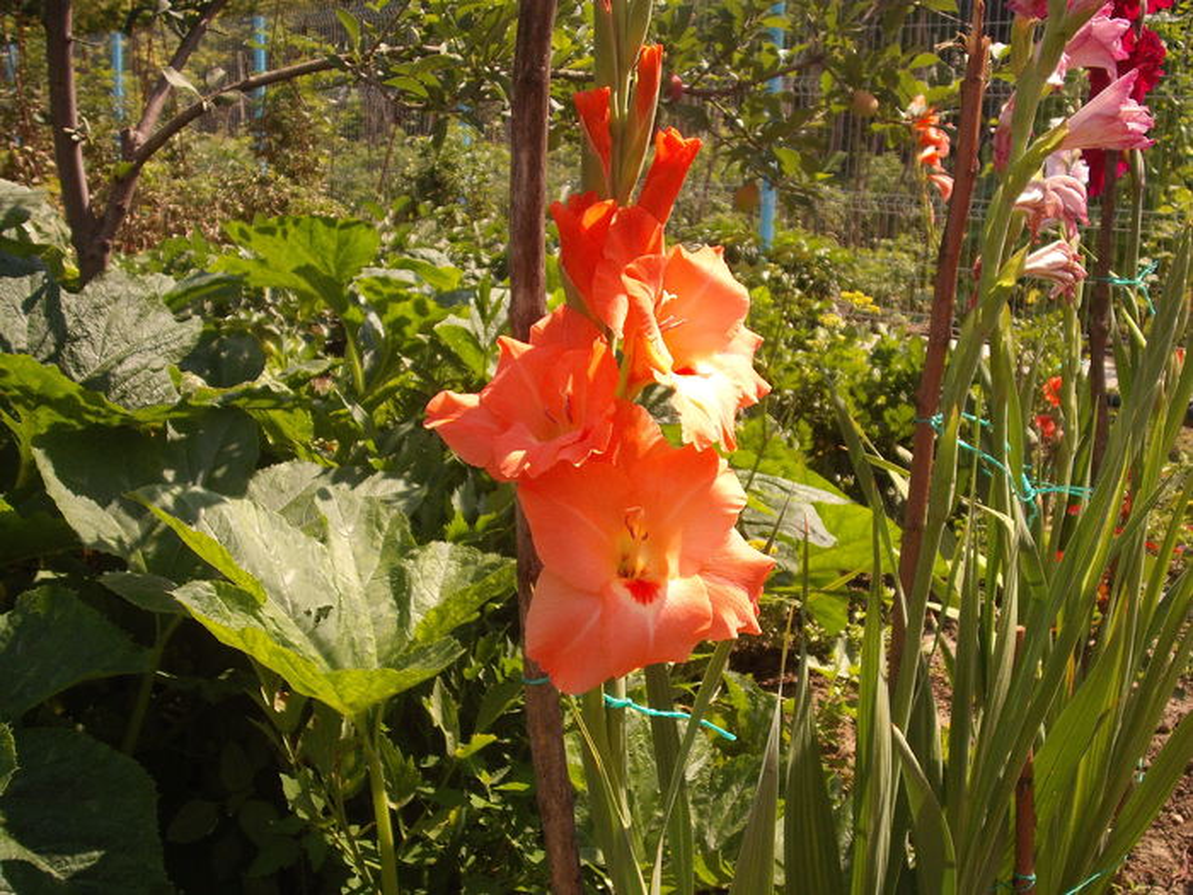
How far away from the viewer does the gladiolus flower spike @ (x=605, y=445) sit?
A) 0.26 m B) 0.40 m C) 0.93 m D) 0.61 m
C)
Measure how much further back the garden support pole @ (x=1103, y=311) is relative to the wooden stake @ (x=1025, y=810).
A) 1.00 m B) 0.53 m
B)
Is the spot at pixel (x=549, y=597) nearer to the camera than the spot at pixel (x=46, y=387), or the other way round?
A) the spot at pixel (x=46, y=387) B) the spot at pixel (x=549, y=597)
B)
